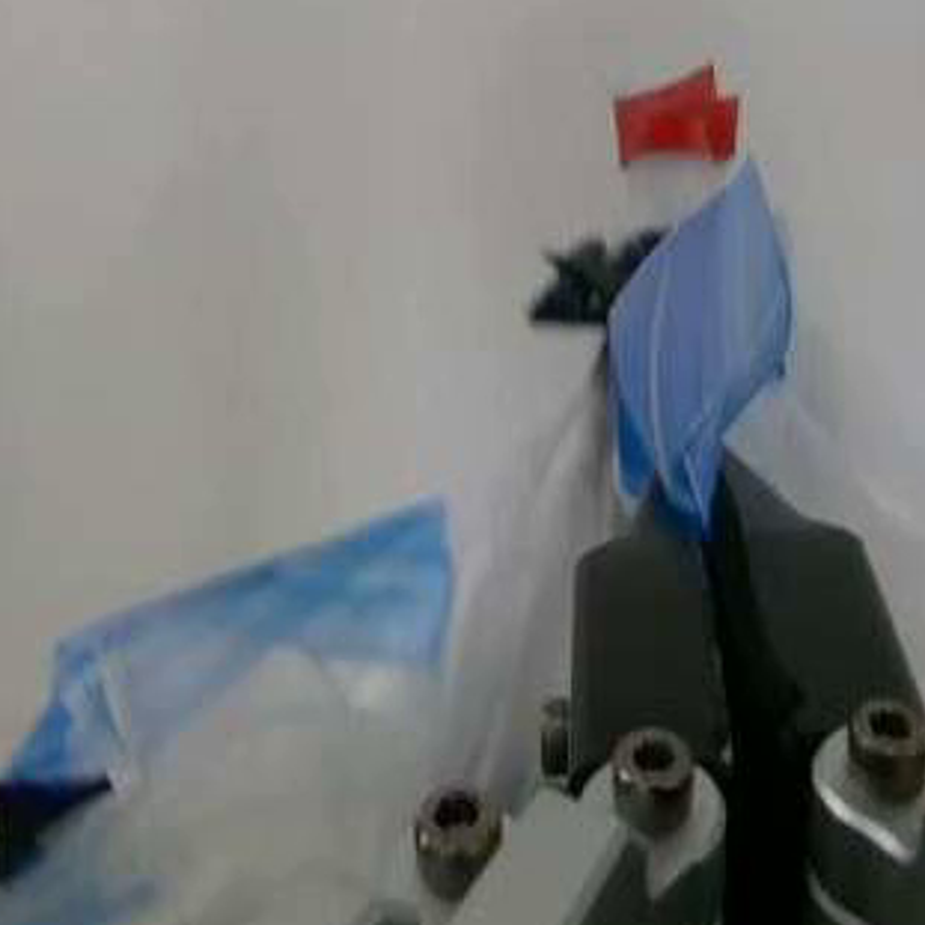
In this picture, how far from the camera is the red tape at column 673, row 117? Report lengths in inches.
17.5 in
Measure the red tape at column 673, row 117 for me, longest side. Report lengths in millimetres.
61 mm
